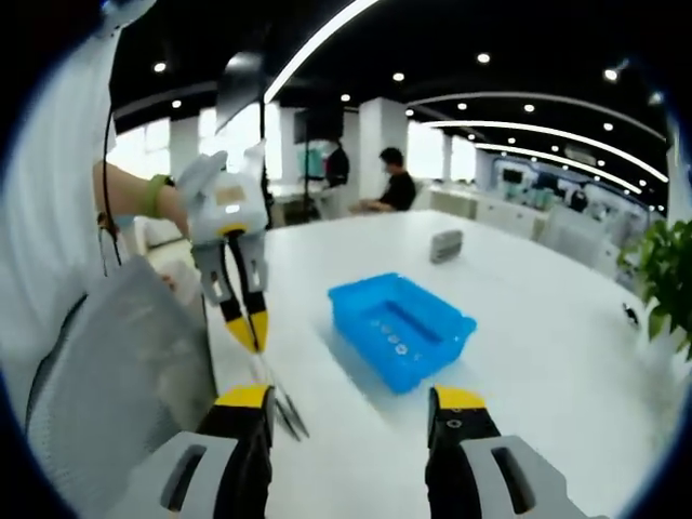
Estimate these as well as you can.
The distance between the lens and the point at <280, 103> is 323.5cm.
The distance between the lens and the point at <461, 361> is 25.4cm.
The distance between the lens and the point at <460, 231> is 54.3cm.
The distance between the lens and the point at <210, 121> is 276.0cm.
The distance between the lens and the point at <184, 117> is 244.9cm.
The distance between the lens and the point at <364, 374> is 24.5cm.
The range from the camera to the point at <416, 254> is 58.3cm.
